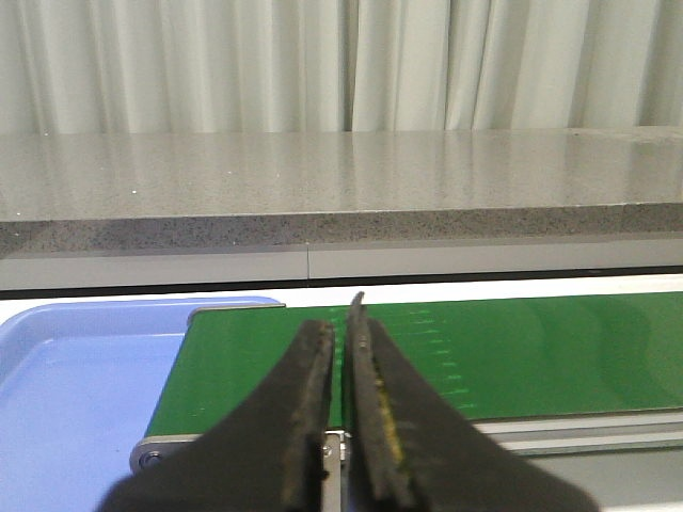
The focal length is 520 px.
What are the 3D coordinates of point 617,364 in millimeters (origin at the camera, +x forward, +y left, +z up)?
(357, -186, -89)

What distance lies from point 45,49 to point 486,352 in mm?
1076

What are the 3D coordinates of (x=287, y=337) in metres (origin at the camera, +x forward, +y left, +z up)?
(0.405, 0.042, -0.081)

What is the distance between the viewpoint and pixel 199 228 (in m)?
0.595

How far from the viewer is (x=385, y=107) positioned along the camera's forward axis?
3.991 ft

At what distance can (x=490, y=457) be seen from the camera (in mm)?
65

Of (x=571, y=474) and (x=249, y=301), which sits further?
(x=249, y=301)

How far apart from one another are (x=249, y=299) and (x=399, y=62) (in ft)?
2.623

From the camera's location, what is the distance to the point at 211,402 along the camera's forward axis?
323 mm

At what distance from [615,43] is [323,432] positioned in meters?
1.361

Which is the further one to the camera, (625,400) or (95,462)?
(95,462)

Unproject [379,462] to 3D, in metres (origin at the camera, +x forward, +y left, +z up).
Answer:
(0.072, -0.005, -0.031)

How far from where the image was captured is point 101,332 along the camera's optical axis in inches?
20.49

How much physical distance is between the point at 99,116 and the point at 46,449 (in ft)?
3.036

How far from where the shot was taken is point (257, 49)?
1.119 m

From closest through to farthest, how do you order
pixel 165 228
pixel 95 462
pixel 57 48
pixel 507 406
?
1. pixel 507 406
2. pixel 95 462
3. pixel 165 228
4. pixel 57 48

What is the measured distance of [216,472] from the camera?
2.40 inches

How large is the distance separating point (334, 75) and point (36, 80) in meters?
0.619

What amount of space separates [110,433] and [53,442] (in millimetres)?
39

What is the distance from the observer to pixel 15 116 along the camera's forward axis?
1.099 meters

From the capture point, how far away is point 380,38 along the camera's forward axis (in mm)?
1148

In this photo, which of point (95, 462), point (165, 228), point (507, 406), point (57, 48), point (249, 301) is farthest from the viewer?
point (57, 48)

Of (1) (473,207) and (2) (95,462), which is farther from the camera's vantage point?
(1) (473,207)
